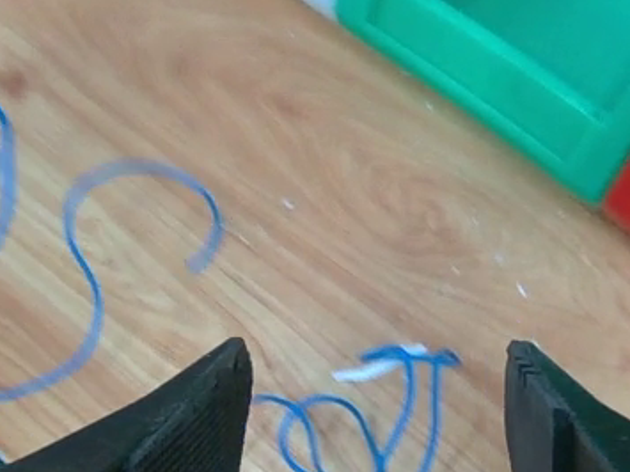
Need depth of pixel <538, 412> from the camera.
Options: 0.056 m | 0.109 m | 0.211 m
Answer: 0.109 m
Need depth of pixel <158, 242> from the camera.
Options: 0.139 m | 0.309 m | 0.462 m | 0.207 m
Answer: 0.309 m
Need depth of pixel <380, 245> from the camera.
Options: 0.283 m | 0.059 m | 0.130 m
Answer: 0.283 m
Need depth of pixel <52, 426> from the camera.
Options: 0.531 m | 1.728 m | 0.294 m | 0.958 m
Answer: 0.294 m
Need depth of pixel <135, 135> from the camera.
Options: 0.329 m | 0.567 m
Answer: 0.329 m
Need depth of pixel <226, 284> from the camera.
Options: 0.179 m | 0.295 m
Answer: 0.295 m
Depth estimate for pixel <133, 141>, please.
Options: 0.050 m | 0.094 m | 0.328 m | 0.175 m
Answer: 0.328 m
